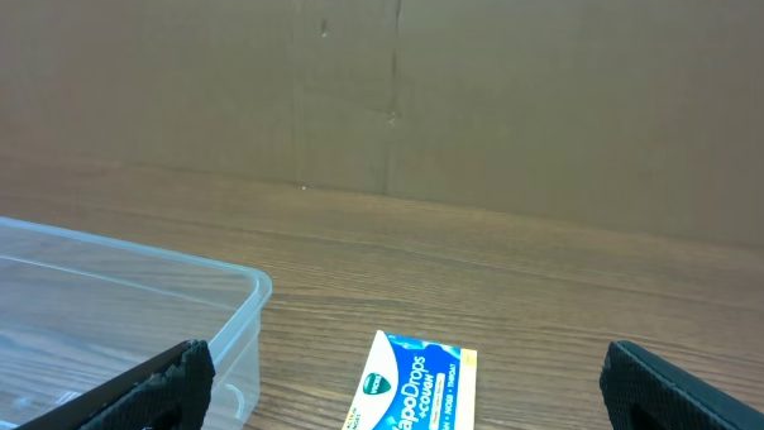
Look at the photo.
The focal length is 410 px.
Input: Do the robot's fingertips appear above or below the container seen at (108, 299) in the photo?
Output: below
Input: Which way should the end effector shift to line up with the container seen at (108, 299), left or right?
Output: left
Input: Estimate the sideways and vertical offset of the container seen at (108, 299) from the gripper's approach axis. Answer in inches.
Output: left: 8.9 in / down: 4.7 in
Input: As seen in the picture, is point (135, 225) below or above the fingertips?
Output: above
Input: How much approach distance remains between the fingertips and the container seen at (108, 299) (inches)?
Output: 7.2 in
